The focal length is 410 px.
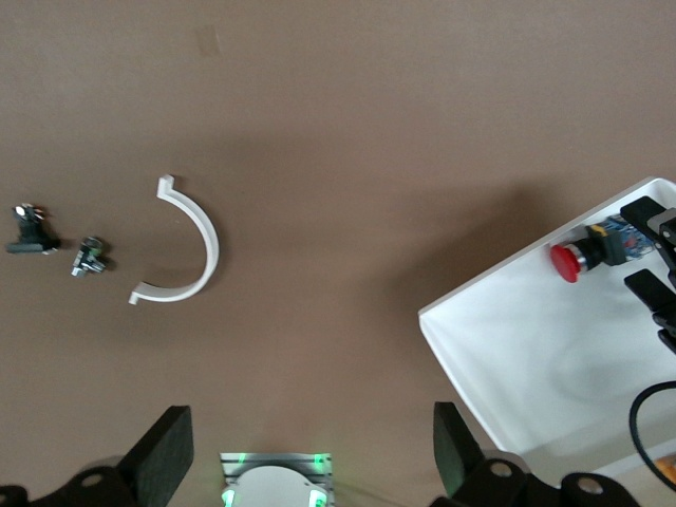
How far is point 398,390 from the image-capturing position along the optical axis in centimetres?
63.3

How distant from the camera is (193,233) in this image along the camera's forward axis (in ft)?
1.76

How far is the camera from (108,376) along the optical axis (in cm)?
63.8

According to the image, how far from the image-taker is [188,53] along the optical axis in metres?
0.45

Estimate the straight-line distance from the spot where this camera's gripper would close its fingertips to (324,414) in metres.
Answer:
0.53

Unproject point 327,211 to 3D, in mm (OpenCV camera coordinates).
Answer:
(-17, -59, 520)

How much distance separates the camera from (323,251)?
1.778 feet

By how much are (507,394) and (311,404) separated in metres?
0.32

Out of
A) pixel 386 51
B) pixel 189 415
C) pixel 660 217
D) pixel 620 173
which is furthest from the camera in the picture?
pixel 620 173

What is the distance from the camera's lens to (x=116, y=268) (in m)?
0.56

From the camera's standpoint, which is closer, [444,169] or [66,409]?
[444,169]

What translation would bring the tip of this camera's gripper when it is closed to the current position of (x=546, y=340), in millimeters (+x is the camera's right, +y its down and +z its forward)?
(226, 24, 262)

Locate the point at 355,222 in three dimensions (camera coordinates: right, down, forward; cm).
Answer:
(1.8, -4.6, 52.4)

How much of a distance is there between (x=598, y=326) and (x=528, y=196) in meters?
0.17

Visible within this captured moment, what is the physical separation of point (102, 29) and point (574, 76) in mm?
518

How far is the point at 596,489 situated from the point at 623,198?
34.6 centimetres

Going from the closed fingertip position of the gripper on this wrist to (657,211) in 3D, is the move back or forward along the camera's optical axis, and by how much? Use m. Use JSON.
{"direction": "forward", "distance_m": 0.168}

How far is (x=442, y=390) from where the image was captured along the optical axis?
2.069 feet

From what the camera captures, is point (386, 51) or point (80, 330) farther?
point (80, 330)

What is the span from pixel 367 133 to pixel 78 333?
0.51 meters

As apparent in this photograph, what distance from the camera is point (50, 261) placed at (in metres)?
0.56

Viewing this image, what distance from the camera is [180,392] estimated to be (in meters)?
0.65

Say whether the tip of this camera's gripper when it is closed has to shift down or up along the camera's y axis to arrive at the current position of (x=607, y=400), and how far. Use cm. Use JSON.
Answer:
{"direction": "down", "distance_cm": 9.4}

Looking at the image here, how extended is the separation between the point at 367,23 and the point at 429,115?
4.67 inches

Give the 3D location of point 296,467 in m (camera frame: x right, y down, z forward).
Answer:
(-0.078, 0.364, 0.708)

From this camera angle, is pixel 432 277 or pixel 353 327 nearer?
pixel 432 277

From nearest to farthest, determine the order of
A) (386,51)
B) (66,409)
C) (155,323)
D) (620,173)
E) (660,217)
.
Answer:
(660,217) < (386,51) < (620,173) < (155,323) < (66,409)
